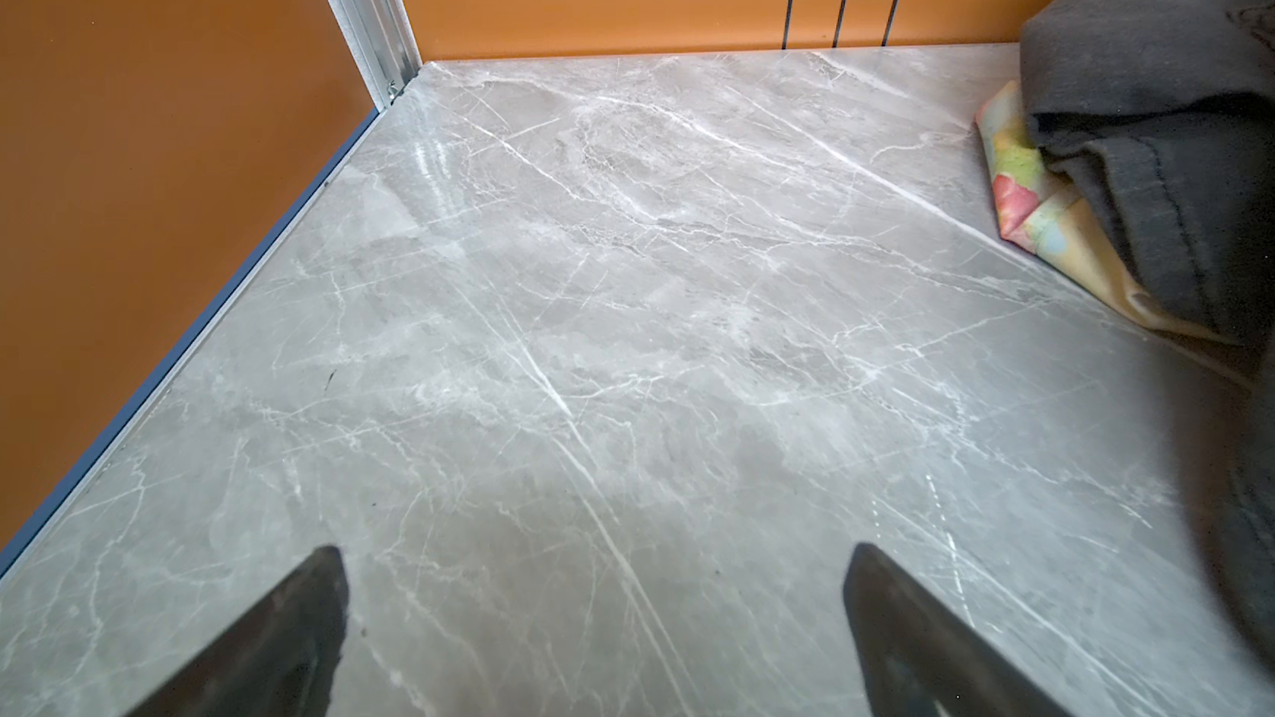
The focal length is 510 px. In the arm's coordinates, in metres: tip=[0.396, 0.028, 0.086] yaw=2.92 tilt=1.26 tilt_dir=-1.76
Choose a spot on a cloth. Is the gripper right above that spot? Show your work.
Cloth: at (1187, 54)
Spot straight below the gripper: (624, 670)
Gap right in the picture ≈ 0.219 m
Gap up in the picture ≈ 0.155 m
Picture right, in the arm's axes = (cos(yaw), sin(yaw)) = (cos(2.92), sin(2.92)) = (-0.976, 0.220)
Picture up, in the arm's axes = (-sin(yaw), cos(yaw)) = (-0.220, -0.976)
Move = gap right × picture right + gap up × picture up = 0.219 × (-0.976, 0.220) + 0.155 × (-0.220, -0.976) = (-0.248, -0.103) m
Target = tip + move = (0.396, 0.028) + (-0.248, -0.103) = (0.148, -0.075) m
Length of the move = √((-0.248)² + (-0.103)²) = 0.269 m
Lined up (within 0.02 m)? 0.269 ≥ 0.02, so no
